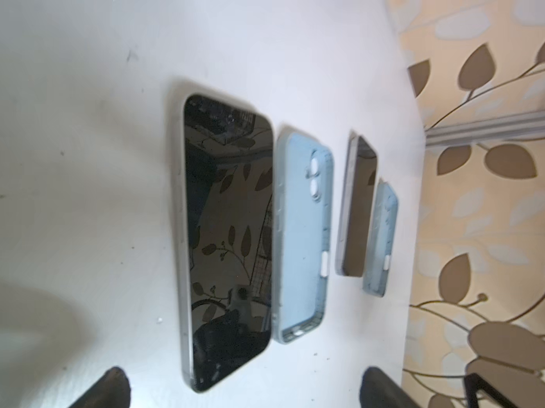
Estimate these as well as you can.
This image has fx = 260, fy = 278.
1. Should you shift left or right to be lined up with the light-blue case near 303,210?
Right.
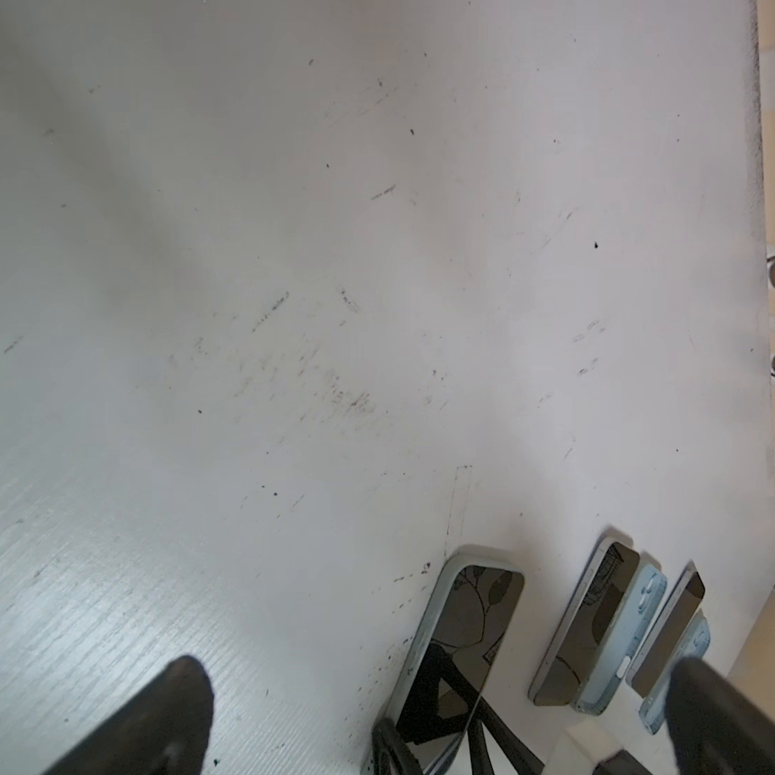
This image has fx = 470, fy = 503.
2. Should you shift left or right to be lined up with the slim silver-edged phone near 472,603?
Right.
